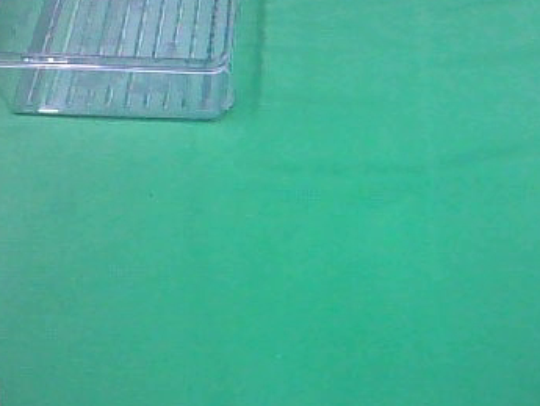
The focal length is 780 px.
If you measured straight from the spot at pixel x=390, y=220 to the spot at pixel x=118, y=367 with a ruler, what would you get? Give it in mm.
Approximately 150 millimetres.

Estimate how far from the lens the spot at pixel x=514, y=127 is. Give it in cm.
Approximately 42.5 centimetres.

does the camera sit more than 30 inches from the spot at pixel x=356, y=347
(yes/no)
No.

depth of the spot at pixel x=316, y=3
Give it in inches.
Approximately 19.2 inches.

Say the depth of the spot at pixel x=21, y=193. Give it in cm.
Approximately 40.5 centimetres.

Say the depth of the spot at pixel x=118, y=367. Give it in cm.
Approximately 34.7 centimetres.

